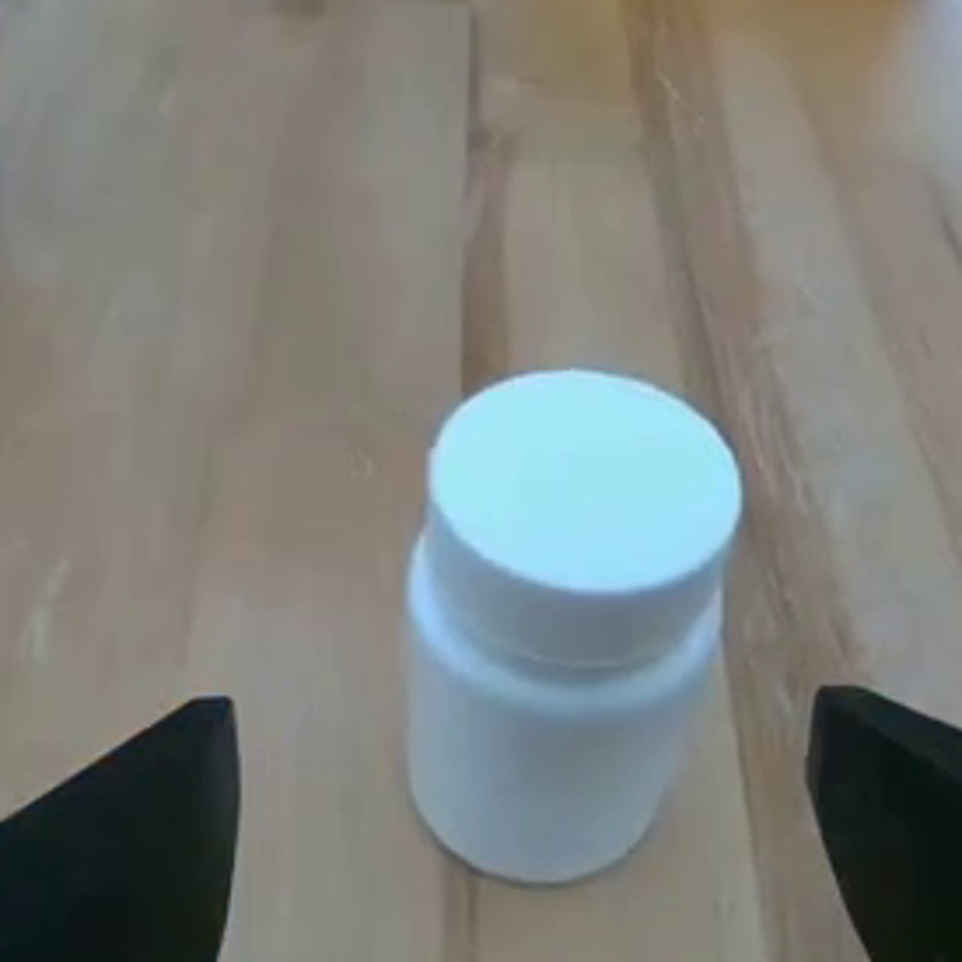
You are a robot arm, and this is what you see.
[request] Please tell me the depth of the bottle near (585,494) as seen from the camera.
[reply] 0.135 meters
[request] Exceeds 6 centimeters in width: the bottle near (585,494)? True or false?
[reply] False
